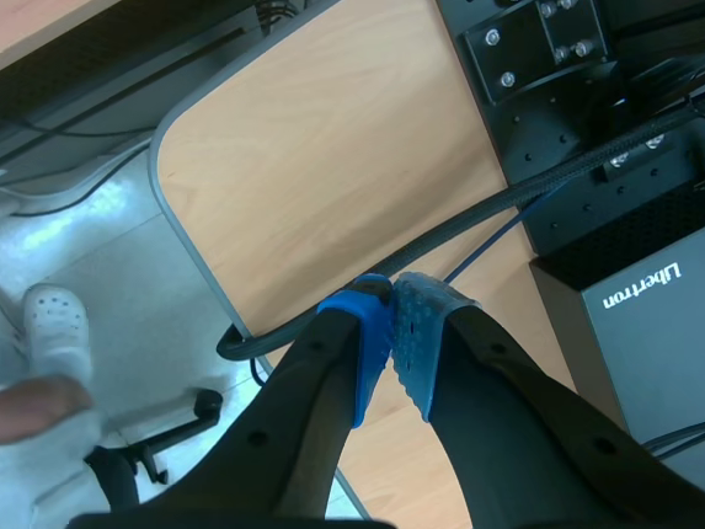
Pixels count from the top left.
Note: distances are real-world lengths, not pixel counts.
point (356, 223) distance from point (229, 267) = 0.104 metres
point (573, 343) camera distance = 0.388 metres
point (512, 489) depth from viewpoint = 0.077 metres
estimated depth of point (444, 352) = 0.103 metres
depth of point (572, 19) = 0.308 metres
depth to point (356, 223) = 0.378 metres
